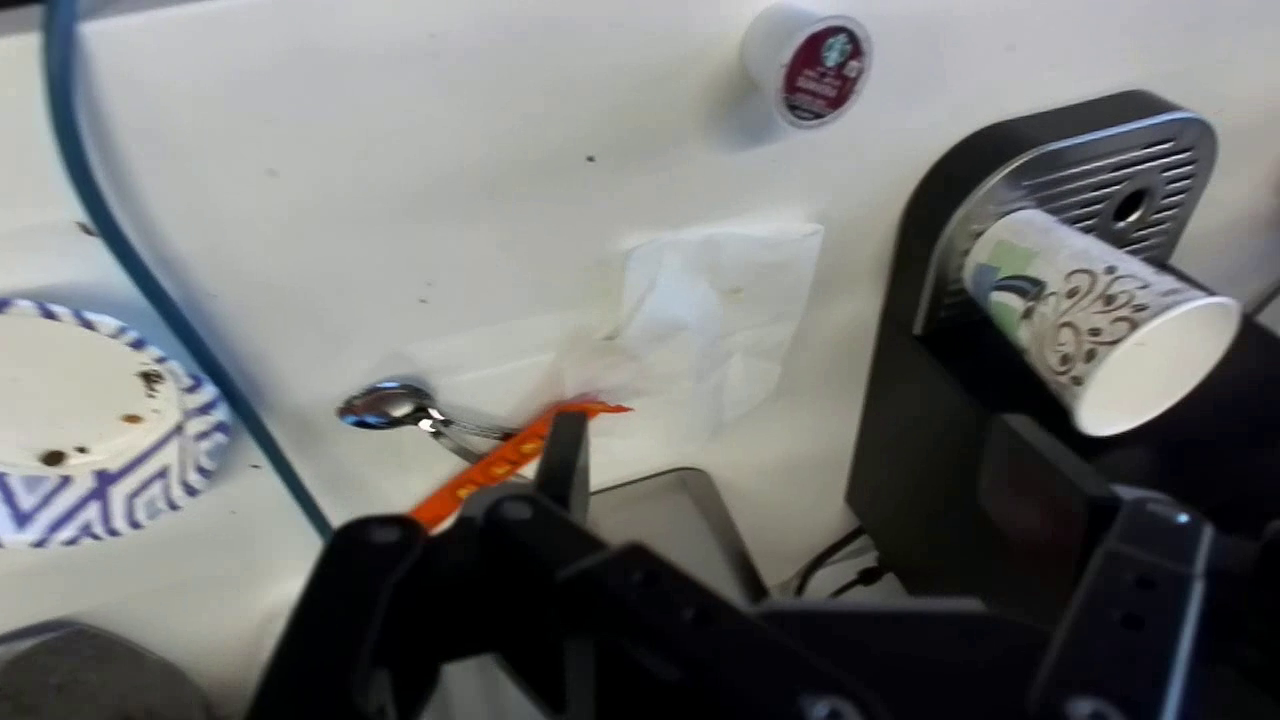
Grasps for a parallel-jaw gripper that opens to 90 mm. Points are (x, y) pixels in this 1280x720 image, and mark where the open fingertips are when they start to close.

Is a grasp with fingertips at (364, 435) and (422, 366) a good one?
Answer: Yes

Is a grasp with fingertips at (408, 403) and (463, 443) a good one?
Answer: No

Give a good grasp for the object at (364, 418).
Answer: [[380, 436], [437, 378]]

